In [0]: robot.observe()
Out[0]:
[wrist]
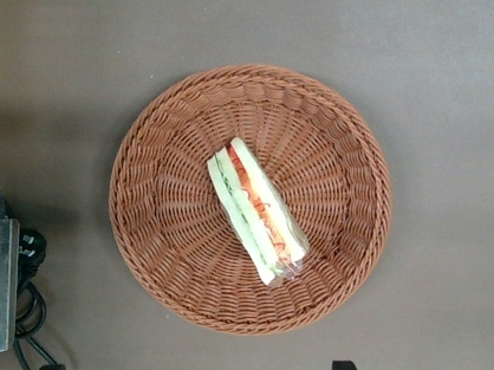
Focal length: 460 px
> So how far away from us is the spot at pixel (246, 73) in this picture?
44.2 cm
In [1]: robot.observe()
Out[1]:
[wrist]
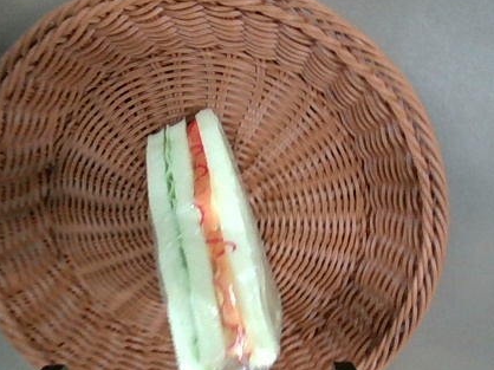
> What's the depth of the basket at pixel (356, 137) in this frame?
29.3 cm
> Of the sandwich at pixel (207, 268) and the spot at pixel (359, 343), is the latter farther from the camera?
yes
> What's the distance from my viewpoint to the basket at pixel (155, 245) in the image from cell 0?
52.0 cm
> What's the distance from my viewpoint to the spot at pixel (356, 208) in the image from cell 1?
30.8 cm
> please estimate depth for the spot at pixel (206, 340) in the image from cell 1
21.3 cm
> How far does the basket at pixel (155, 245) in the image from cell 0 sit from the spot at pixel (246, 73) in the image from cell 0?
21.7 cm
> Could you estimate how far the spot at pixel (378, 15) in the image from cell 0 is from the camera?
47.3 cm
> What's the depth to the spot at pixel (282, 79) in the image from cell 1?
28.7 cm
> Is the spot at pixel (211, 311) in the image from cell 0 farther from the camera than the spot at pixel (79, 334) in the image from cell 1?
yes
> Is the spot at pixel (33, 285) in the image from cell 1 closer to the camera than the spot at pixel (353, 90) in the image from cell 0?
yes
